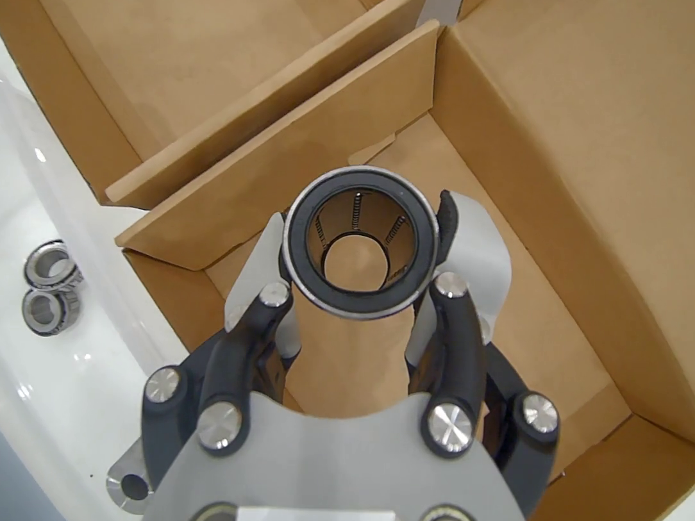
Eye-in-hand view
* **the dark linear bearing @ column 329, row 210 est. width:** 2 inches
